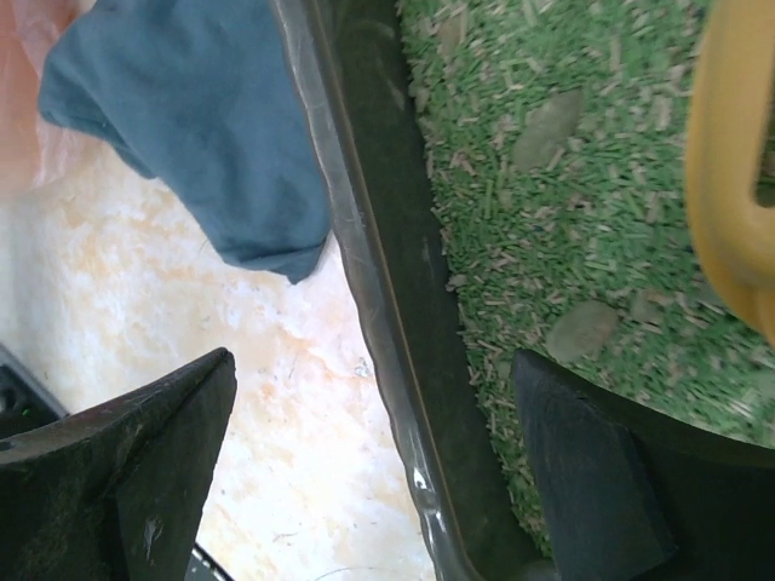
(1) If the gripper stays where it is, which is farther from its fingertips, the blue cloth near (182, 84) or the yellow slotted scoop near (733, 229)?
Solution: The blue cloth.
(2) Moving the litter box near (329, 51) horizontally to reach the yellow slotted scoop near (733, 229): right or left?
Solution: Right.
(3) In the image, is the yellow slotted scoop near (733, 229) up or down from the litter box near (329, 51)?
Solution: Down.
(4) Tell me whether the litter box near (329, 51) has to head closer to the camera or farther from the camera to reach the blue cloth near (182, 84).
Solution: Farther.
